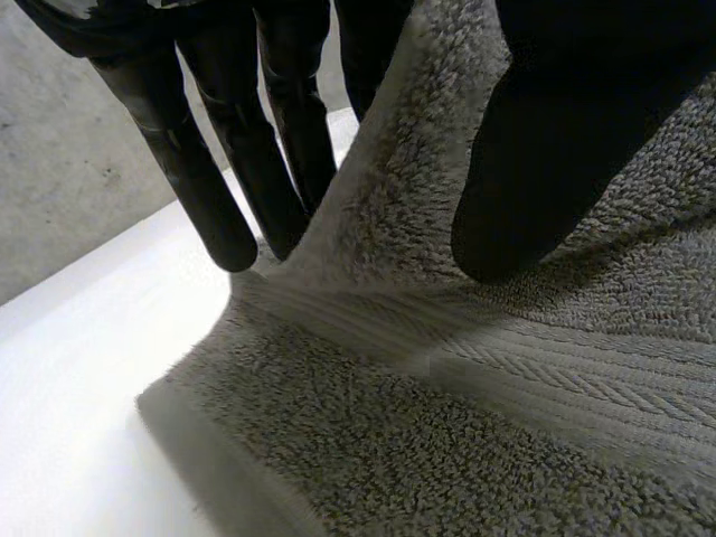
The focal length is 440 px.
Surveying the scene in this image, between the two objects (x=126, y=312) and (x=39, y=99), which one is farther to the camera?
(x=39, y=99)

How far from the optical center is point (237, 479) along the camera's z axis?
13.8cm

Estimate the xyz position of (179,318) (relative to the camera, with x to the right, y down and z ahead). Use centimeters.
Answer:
(-10.8, 2.8, 26.3)

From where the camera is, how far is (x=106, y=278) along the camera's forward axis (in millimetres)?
410

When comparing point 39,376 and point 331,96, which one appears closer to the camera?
point 39,376

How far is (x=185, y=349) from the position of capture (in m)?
0.227

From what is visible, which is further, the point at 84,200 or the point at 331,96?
the point at 331,96

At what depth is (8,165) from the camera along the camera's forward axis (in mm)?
504

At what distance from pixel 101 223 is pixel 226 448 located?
0.542m

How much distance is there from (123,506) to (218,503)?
0.135 ft

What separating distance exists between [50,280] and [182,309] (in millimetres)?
342

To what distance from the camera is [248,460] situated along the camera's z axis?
143mm

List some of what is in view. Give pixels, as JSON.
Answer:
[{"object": "grey towel", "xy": [448, 449]}]

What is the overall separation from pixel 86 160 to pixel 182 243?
277 mm

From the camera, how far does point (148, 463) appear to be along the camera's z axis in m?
0.161

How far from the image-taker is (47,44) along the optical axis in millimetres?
538

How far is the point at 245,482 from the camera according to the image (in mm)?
136

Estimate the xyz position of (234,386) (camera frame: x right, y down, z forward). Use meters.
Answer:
(-0.052, 0.047, 0.181)
